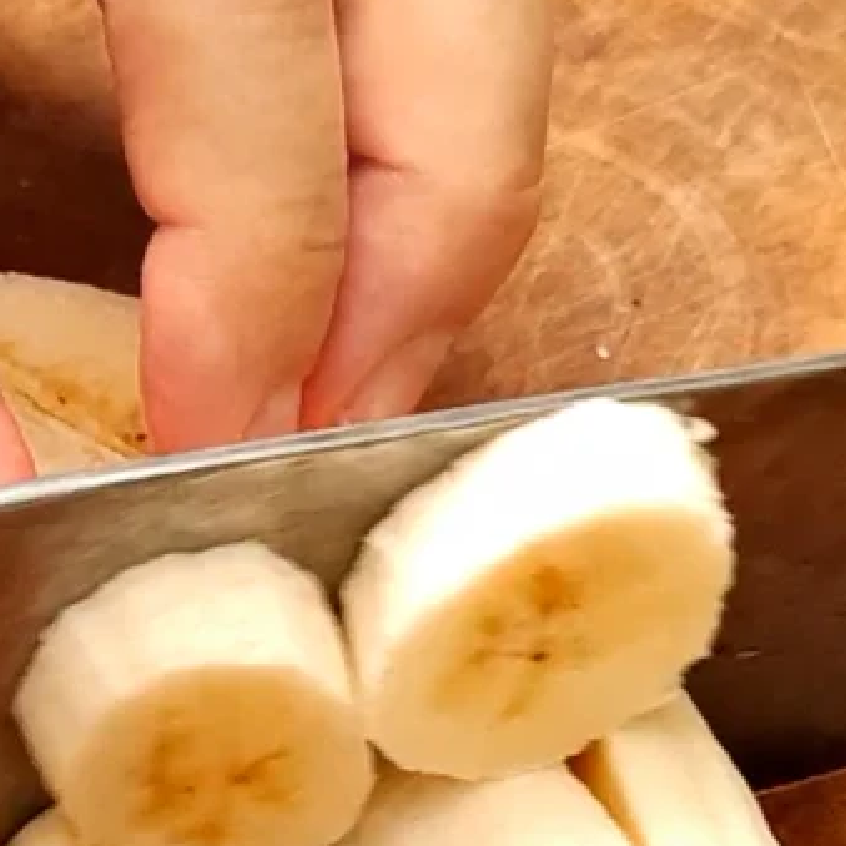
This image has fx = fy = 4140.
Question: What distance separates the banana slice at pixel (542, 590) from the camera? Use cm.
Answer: about 31.4 cm

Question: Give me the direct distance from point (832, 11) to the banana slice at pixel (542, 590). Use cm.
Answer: about 10.5 cm

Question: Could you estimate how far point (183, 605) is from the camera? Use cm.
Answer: about 31.2 cm

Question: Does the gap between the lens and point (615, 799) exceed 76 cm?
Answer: nope

